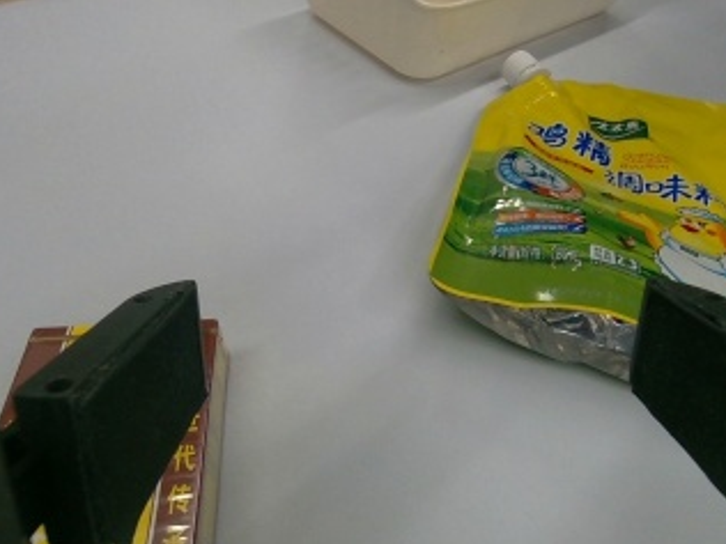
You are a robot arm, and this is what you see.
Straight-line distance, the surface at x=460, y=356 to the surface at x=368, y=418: 4.3 cm.
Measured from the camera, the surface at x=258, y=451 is 16.3 cm away.
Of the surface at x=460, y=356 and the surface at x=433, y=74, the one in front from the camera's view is the surface at x=460, y=356.
